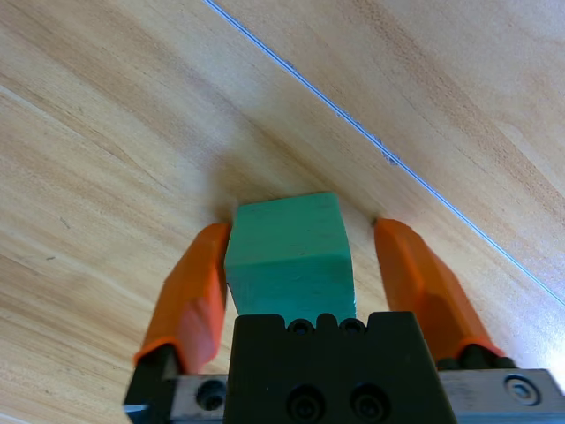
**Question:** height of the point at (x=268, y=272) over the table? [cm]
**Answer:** ~4.1 centimeters

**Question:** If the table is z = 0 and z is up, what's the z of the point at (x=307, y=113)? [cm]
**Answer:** ~0.0 centimeters

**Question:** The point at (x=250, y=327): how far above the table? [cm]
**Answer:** ~7.0 centimeters

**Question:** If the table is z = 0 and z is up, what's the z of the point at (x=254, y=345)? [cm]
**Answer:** ~7.5 centimeters

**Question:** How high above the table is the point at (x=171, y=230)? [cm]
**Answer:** ~0.0 centimeters

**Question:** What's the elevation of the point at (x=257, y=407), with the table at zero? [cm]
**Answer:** ~8.9 centimeters

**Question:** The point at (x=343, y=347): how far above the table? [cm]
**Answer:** ~7.6 centimeters

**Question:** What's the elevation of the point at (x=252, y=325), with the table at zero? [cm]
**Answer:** ~6.9 centimeters

